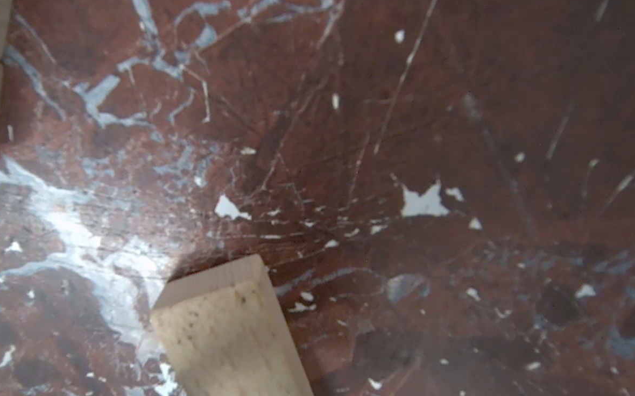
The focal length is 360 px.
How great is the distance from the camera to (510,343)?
113 mm

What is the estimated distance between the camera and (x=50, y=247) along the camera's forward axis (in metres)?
0.09

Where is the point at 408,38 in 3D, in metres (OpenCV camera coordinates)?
(0.019, -0.033, 0.086)

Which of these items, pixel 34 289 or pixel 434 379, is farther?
pixel 434 379

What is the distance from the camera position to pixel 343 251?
0.326 ft

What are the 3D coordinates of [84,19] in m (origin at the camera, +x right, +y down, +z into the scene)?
(-0.053, -0.038, 0.076)

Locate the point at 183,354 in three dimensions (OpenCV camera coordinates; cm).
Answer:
(-3.4, 3.7, 8.7)

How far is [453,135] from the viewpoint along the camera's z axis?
0.09 m

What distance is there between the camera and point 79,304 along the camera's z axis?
0.10m

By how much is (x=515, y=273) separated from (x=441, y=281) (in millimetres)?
19

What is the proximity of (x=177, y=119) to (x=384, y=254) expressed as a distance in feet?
0.20

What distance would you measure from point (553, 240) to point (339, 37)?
0.07 meters

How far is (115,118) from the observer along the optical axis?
0.272 feet

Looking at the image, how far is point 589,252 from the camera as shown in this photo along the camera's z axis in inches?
4.18

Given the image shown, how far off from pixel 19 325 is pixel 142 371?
1.53 inches

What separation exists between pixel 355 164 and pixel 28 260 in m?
0.09

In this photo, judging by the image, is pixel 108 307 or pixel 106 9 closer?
pixel 106 9

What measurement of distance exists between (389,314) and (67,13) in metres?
0.11

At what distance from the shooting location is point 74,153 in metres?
0.08

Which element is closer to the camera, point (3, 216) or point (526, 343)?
point (3, 216)

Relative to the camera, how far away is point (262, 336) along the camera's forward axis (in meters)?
0.09
